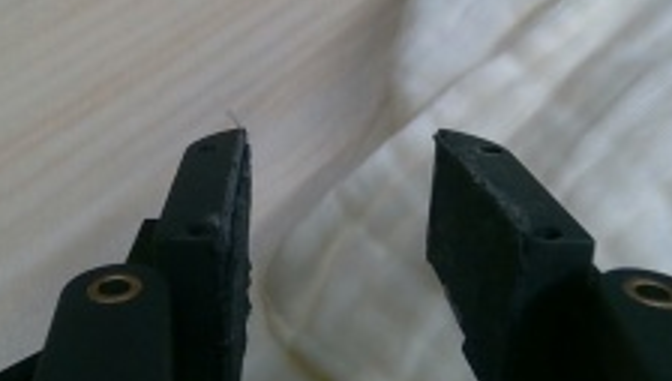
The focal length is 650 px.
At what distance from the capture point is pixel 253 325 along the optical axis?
5.13 inches

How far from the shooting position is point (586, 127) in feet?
0.354

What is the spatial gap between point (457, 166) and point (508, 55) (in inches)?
1.58

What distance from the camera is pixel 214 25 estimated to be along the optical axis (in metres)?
0.165

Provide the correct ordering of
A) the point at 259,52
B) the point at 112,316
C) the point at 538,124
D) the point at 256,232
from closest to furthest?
the point at 112,316
the point at 538,124
the point at 256,232
the point at 259,52

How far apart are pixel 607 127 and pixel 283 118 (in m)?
0.075

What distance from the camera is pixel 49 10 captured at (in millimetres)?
159

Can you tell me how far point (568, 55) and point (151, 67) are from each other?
0.311 feet

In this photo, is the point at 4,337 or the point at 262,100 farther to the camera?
the point at 262,100

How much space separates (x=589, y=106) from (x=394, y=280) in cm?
4.3

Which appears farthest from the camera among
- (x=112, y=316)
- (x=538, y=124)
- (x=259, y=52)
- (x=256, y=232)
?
(x=259, y=52)

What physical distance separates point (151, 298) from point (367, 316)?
0.050 metres

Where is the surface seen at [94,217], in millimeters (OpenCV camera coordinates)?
(-52, 6, 136)

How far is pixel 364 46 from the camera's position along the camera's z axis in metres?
0.169

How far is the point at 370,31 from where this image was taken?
0.171 m

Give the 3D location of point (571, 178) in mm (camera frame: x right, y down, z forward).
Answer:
(36, -2, 104)

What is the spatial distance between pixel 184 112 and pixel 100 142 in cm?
2.1

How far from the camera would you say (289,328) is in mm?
125

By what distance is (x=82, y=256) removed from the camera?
0.132 meters

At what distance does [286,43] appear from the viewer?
0.166 m

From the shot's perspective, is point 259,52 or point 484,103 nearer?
point 484,103

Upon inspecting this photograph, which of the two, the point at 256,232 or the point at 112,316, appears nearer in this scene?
the point at 112,316

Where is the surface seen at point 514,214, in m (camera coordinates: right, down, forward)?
(0.020, 0.003, 0.077)
